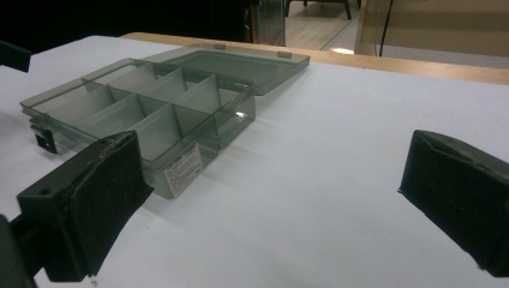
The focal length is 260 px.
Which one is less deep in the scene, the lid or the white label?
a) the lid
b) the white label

b

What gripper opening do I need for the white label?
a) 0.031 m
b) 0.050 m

a

